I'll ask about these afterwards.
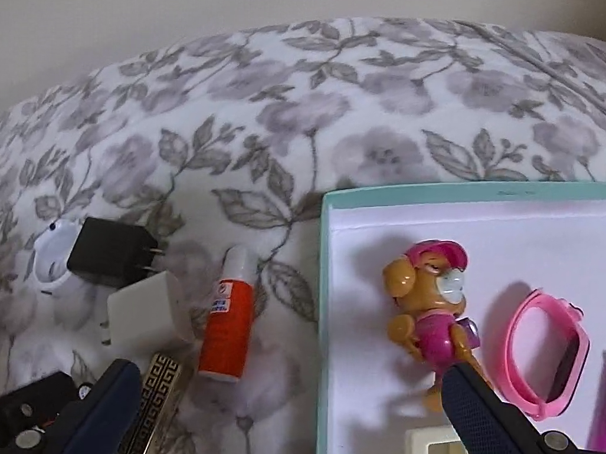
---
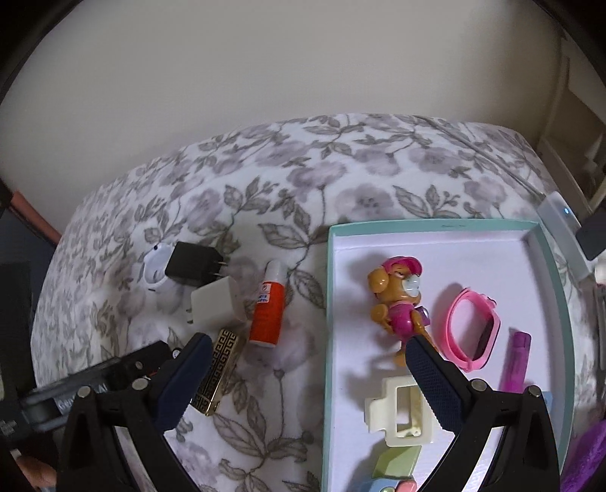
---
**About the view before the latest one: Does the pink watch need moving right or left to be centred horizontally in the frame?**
Left

